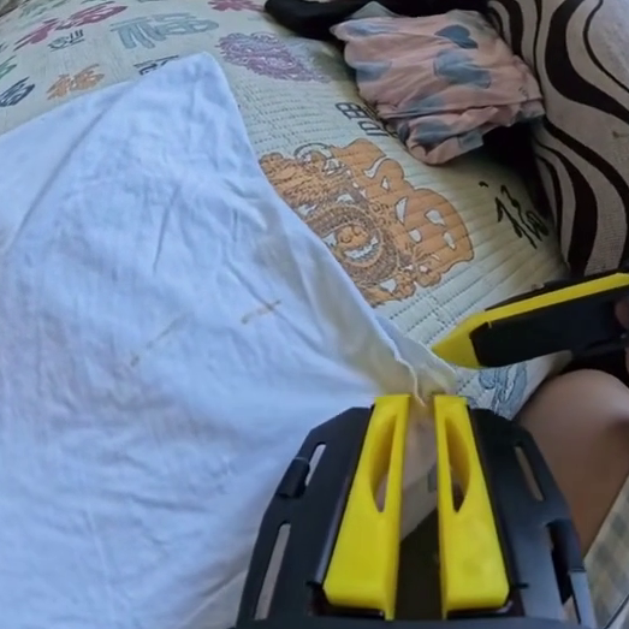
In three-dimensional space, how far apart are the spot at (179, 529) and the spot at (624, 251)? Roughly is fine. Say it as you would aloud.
Three hundred ninety-five millimetres.
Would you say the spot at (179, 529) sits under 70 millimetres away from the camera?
No.
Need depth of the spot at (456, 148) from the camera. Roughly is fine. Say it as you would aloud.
Three hundred thirty-four millimetres.
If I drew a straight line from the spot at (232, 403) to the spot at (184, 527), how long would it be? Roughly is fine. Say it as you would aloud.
Sixty-two millimetres.
